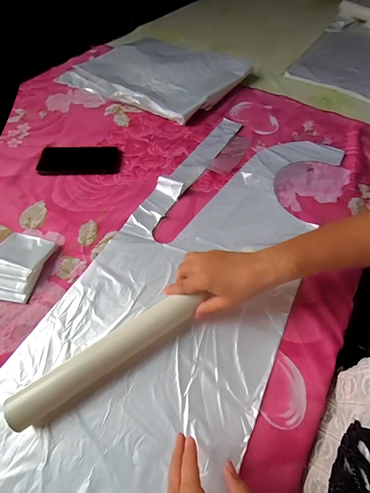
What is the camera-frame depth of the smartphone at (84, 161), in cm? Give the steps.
Edge pixels: (38, 161), (122, 160)
Physical size parallel to the image plane ~ 17.9 cm
Apparent size = sqrt((122 - 38)**2 + (161 - 160)**2) = 84 px
Focal length ~ 240 px
Depth = focal length * physical size / apparent size = 240 * 17.9 / 84 = 51.1 cm
